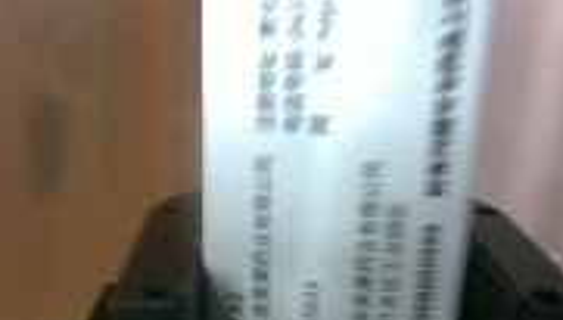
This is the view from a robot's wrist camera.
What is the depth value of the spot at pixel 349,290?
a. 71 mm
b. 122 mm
a
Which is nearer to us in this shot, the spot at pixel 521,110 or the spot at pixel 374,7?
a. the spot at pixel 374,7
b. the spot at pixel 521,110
a
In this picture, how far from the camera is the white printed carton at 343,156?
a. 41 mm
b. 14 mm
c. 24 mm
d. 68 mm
d
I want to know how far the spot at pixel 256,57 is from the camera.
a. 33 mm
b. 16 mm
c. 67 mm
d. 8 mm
c
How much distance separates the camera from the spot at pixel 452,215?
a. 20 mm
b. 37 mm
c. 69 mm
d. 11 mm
c
